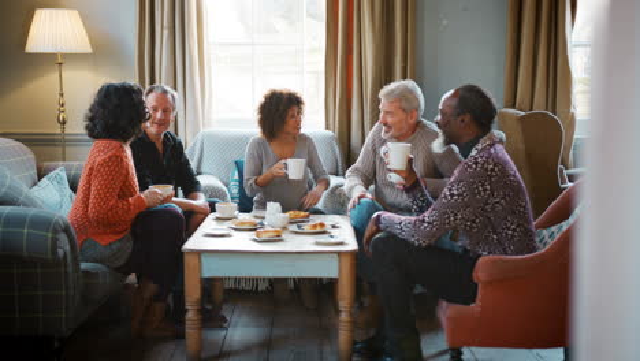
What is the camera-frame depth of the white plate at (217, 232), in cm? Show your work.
Edges: (204, 232), (231, 232)
Real span across the line of sight ≈ 11.0 cm
Span in the image = 231 - 204 = 27 px
Focal length ≈ 650 px
Depth = focal length · real span / span in the image = 650 · 11.0 / 27 = 264.8 cm
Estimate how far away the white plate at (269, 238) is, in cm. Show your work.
Edges: (251, 239), (284, 238)
Real span across the line of sight ≈ 12.3 cm
Span in the image = √((284 - 251)² + (239 - 238)²) = 33 px
Depth = focal length · real span / span in the image = 650 · 12.3 / 33 = 242.3 cm
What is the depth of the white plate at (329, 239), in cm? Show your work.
Edges: (314, 241), (345, 241)
Real span across the line of sight ≈ 11.5 cm
Span in the image = 345 - 314 = 31 px
Depth = focal length · real span / span in the image = 650 · 11.5 / 31 = 241.1 cm
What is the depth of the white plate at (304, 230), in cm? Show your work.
Edges: (288, 228), (327, 231)
Real span across the line of sight ≈ 15.9 cm
Span in the image = √((327 - 288)² + (231 - 228)²) = 39 px
Depth = focal length · real span / span in the image = 650 · 15.9 / 39 = 265.0 cm
